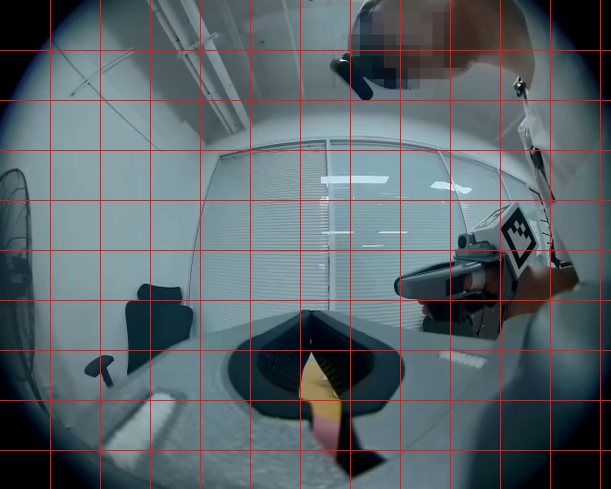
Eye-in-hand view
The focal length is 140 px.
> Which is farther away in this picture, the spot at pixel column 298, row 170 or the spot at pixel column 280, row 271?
The spot at pixel column 298, row 170
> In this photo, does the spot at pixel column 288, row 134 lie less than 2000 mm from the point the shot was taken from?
Yes
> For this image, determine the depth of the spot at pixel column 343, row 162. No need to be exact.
About 1008 mm
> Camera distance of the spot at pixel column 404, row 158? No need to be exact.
About 955 mm
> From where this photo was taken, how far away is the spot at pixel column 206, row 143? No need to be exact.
About 1256 mm
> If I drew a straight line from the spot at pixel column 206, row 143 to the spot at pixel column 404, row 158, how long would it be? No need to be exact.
About 2036 mm
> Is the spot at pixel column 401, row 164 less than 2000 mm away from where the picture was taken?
Yes
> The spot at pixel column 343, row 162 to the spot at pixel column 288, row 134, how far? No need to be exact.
About 615 mm
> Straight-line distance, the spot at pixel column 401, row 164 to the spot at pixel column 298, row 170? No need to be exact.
About 833 mm
